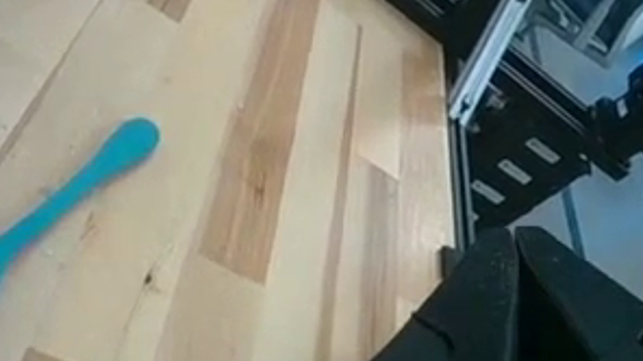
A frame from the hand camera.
### The spot at 609,111 closer than 1 m to the lens?
Yes

### How far away from the viewer does the spot at 615,249 sit?
2.743 m

### Would you say the spot at 528,346 or the spot at 148,251 is farther from the camera?
The spot at 148,251

### The spot at 242,351 — depth?
0.342 m

### From where the camera stands, is the spot at 344,53 or the spot at 424,275 closer?
The spot at 424,275

